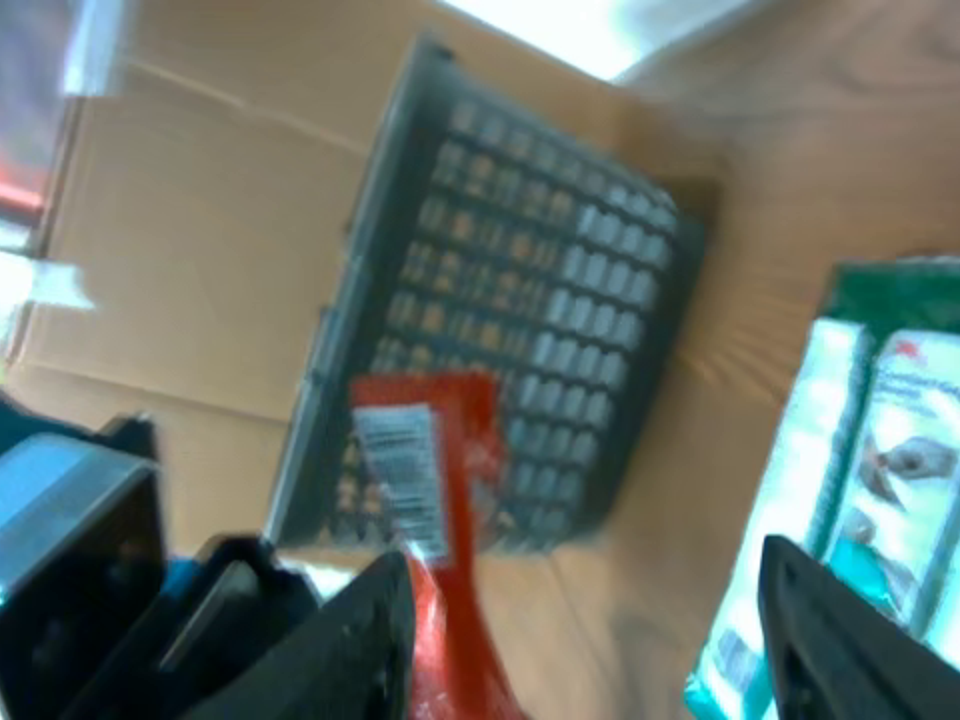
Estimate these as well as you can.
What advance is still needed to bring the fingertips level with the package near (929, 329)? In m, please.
0.230 m
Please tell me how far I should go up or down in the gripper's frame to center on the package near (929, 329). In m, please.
Down 0.050 m
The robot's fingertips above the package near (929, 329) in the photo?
No
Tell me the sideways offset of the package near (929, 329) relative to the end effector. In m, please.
Right 0.179 m
